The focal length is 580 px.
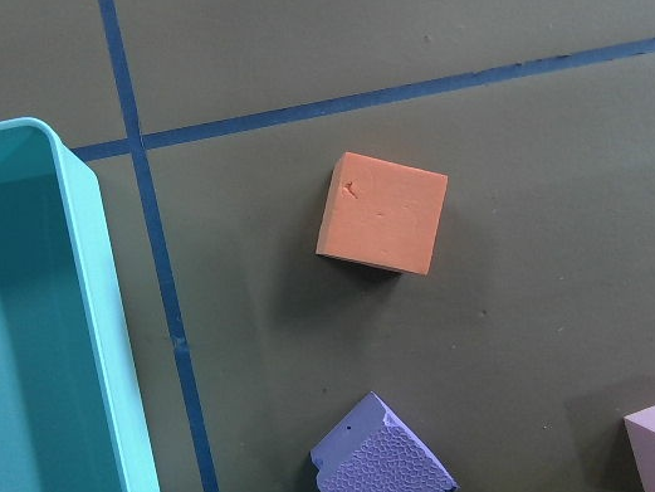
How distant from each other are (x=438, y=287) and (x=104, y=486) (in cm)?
25.8

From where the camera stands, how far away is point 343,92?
397 millimetres

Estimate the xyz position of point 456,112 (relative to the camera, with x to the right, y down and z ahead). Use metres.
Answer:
(0.088, -0.091, 0.406)

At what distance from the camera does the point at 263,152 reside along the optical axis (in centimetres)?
39.0

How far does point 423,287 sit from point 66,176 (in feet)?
0.776

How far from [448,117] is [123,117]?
8.56 inches

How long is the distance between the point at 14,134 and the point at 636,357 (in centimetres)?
42.1

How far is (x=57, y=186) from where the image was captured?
37.1cm

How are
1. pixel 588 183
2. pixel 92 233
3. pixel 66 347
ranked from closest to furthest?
1. pixel 92 233
2. pixel 66 347
3. pixel 588 183

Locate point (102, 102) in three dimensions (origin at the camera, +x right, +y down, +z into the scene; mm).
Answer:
(-147, -94, 377)

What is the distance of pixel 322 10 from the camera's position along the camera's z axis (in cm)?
39.5

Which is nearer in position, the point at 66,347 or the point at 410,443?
the point at 410,443

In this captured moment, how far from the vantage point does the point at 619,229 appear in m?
0.420

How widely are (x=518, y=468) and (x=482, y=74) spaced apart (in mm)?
274

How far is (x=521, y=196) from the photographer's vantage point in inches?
16.21

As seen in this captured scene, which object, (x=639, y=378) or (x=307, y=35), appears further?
(x=639, y=378)

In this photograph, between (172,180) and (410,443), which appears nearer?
(410,443)

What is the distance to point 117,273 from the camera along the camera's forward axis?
378mm

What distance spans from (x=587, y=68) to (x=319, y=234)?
22.1 cm

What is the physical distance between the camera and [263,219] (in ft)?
1.280

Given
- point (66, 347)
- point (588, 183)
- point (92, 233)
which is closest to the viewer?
point (92, 233)

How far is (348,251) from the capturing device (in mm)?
339

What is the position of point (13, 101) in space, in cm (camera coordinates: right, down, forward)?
(-20.3, -9.4, 37.0)
